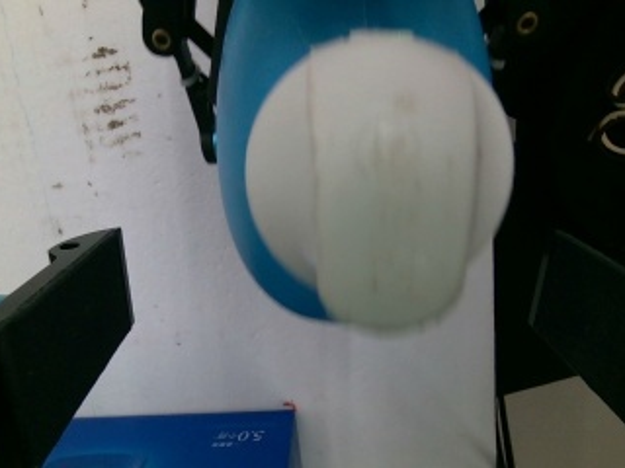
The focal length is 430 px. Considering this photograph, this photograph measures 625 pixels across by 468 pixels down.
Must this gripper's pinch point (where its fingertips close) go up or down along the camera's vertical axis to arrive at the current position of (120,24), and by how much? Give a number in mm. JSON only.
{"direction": "up", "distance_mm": 140}

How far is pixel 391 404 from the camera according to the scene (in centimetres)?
30.6

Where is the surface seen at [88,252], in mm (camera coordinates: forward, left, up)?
(81, 44, -4)

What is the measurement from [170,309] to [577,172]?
1.154ft

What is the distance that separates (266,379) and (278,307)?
0.056m

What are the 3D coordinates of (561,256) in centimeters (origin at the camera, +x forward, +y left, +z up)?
(9.1, -5.2, -0.5)

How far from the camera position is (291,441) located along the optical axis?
0.281m

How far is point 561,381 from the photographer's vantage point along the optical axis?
0.425m

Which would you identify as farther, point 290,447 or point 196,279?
point 196,279

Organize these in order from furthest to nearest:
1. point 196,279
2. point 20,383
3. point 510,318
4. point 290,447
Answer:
point 510,318 → point 196,279 → point 290,447 → point 20,383

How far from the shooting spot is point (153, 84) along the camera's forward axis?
26.7cm

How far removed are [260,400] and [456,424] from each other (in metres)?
0.142

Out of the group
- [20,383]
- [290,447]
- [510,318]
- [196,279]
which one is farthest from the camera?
[510,318]

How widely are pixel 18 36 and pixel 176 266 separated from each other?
0.592ft

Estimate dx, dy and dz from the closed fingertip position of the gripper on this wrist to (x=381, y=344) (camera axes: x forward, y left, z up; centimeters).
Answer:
(18.4, -4.4, -6.9)

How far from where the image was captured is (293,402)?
1.008 feet

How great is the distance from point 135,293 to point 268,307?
95 millimetres

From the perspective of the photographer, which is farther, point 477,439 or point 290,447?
point 477,439

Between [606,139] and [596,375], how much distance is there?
362mm

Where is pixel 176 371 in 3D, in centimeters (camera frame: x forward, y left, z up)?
(30.5, 9.9, -10.1)

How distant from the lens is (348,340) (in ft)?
0.976

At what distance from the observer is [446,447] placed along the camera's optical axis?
0.312 meters

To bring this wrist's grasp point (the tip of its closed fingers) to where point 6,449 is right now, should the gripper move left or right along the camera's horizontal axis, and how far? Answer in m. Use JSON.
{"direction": "left", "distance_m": 0.050}

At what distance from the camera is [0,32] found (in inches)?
10.36

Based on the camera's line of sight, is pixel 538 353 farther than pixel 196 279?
Yes

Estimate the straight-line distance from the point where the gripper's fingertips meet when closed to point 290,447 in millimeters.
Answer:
201

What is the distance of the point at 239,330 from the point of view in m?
0.298
